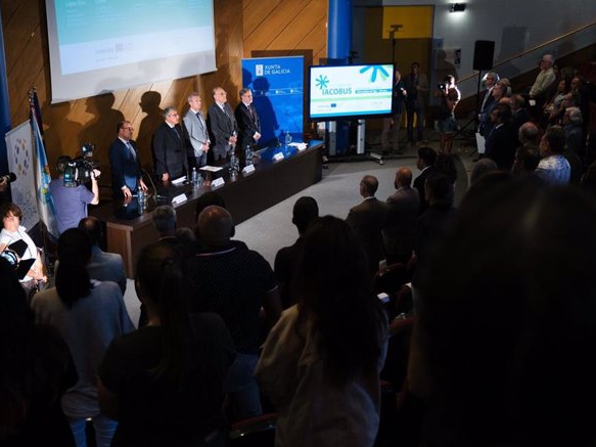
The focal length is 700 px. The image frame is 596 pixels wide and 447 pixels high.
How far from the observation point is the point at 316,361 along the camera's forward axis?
201 centimetres

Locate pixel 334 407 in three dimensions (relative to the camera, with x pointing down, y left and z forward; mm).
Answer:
(533, -107, 2026)

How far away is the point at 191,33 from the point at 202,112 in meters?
0.99

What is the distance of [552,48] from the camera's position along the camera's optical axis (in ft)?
44.3

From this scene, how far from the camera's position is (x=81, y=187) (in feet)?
19.3

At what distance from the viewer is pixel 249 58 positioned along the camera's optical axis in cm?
954

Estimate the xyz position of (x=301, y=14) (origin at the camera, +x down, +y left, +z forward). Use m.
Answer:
(-3.14, -0.05, 10.50)

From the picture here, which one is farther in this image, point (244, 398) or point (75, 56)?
point (75, 56)

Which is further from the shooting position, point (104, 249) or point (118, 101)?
point (118, 101)

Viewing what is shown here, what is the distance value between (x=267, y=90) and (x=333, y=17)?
1719 millimetres

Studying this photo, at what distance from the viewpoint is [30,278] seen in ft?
14.7

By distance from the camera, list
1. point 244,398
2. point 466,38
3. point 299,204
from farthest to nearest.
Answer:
point 466,38
point 299,204
point 244,398

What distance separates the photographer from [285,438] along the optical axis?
208 cm

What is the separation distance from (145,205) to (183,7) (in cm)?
311

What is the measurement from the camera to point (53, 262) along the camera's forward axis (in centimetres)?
586

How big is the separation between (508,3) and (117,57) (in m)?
8.39

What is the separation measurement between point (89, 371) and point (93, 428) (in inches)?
22.1

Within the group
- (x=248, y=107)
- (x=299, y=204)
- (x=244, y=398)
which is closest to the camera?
(x=244, y=398)

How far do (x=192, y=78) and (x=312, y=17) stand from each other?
8.04ft

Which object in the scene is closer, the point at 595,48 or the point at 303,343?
the point at 303,343

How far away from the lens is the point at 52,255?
5923 mm

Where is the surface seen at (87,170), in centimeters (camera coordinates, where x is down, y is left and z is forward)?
(-45, 178, 592)

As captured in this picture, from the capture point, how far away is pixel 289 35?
34.7 feet
